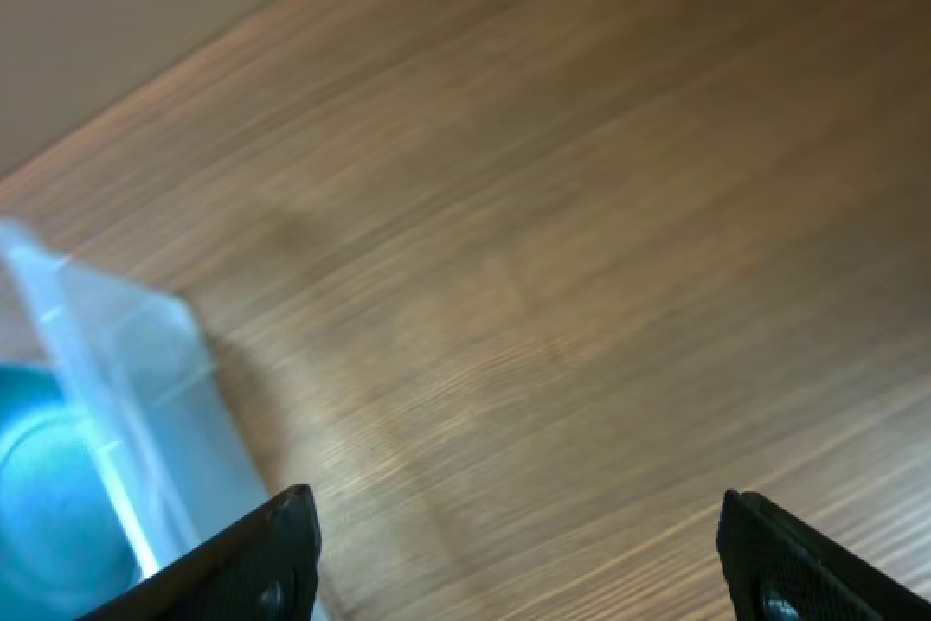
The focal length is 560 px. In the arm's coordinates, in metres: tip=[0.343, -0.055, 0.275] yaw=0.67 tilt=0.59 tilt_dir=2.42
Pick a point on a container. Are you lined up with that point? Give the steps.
Container: at (120, 474)
Going straight down, the gripper lands at: (585, 425)
Error right in the image ≈ -0.225 m
Error up in the image ≈ -0.022 m
Image right, in the arm's axes = (cos(yaw), sin(yaw)) = (cos(0.67), sin(0.67)) = (0.784, 0.621)
Image up, in the arm's axes = (-sin(yaw), cos(yaw)) = (-0.621, 0.784)
Move = error right * image right + error up * image up = -0.225 * (0.784, 0.621) + (-0.022) * (-0.621, 0.784) = (-0.163, -0.157) m
Goal = tip + move = (0.343, -0.055) + (-0.163, -0.157) = (0.180, -0.212) m
Distance to move = sqrt((-0.163)^2 + (-0.157)^2) = 0.226 m
Lined up (within 0.02 m)? 0.226 >= 0.02, so no
